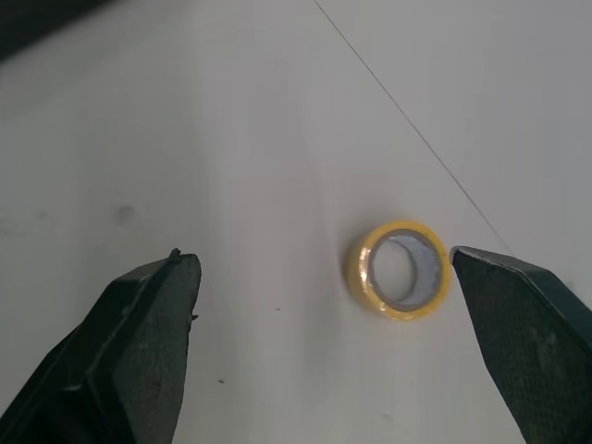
estimated 3D distance, the point at x=502, y=311 to the loose yellow tape roll seen at x=400, y=269	9.4 cm
closest between the point at x=338, y=39 and the point at x=289, y=268	the point at x=289, y=268
measured depth of the loose yellow tape roll seen at x=400, y=269	17.0 cm
shallower of the point at x=502, y=311 and the point at x=347, y=276	the point at x=502, y=311
distance from camera to the point at x=426, y=188	18.3 cm
